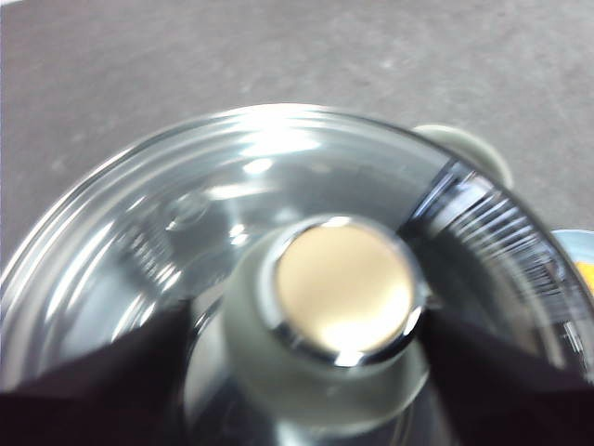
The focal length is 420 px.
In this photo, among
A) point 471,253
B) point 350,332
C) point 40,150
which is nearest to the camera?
point 350,332

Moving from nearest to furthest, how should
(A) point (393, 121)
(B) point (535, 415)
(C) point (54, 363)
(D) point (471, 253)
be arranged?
(B) point (535, 415), (C) point (54, 363), (D) point (471, 253), (A) point (393, 121)

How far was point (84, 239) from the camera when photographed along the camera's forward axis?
19.1 centimetres

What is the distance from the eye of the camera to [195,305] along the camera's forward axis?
8.52 inches

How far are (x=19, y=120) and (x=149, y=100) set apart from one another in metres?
0.114

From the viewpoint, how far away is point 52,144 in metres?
0.369

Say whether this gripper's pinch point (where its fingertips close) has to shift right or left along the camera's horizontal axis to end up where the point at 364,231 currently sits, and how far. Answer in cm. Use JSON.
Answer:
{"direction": "right", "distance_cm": 1.9}

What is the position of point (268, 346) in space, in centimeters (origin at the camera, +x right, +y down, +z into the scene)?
(-1.0, 3.7, 12.5)

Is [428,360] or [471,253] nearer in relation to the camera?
[428,360]

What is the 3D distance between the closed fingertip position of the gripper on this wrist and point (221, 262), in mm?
108

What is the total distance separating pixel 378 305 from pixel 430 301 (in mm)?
137

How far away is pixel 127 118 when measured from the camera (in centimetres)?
39.0

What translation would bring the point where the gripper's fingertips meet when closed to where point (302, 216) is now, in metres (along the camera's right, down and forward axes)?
(-0.001, -0.031, 0.100)

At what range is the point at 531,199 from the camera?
38.7cm

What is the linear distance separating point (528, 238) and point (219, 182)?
15.6 centimetres

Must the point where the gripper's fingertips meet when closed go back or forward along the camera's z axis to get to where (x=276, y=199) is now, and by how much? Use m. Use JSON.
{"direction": "forward", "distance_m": 0.098}

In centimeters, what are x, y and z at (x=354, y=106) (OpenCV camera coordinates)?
(5.1, -11.8, 42.6)

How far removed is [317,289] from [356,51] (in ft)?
1.346

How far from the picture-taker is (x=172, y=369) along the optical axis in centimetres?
11.3

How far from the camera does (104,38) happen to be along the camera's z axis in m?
0.441

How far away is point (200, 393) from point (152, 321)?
0.236ft

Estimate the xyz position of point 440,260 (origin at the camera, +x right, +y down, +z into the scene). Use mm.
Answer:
(75, 20, 231)

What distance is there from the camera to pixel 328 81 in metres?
0.440

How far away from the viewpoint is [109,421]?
0.279 feet

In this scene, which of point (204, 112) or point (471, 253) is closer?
point (471, 253)

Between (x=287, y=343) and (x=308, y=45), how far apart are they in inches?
16.50

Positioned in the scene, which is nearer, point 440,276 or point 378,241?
point 378,241
